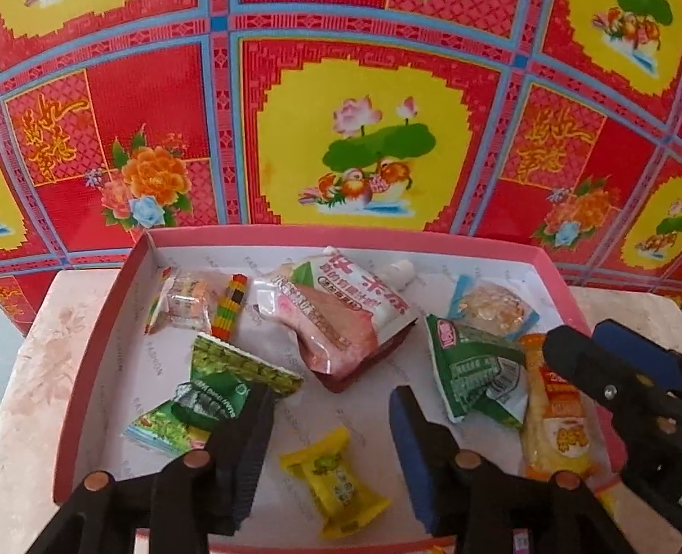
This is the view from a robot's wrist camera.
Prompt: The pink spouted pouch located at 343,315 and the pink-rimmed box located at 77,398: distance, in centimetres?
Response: 14 centimetres

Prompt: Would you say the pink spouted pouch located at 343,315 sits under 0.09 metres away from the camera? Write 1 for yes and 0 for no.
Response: 0

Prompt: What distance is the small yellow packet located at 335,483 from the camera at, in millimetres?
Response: 119 millimetres

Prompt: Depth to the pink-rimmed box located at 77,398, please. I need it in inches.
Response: 5 inches

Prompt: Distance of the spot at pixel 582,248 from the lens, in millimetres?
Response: 231 millimetres

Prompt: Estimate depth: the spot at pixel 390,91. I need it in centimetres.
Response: 15 centimetres

